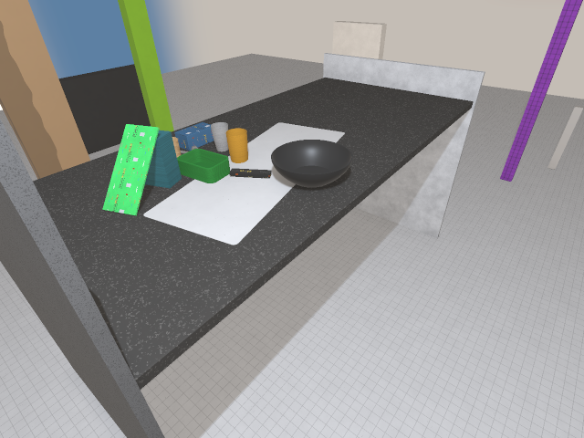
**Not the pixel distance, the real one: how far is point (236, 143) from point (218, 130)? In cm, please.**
Approx. 11 centimeters.

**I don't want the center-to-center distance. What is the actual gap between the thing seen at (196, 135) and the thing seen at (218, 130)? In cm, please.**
Approx. 5 centimeters.

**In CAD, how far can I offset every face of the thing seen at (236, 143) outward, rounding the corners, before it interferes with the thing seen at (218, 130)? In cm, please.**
Approx. 5 centimeters.

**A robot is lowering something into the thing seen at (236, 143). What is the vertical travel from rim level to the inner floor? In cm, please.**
Approx. 8 centimeters.

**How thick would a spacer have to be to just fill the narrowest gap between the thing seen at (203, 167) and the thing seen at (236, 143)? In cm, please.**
Approx. 4 centimeters.

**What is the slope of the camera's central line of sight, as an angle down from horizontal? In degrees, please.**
Approx. 35 degrees.

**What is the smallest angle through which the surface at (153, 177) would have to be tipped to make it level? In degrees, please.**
Approx. 90 degrees.

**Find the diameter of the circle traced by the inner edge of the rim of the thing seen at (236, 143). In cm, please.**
Approx. 6 centimeters.

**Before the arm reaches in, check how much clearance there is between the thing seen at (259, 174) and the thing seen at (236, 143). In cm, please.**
Approx. 6 centimeters.

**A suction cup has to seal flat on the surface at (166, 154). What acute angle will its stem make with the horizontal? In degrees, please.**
Approx. 1 degree.

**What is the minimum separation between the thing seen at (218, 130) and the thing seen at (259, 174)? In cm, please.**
Approx. 15 centimeters.

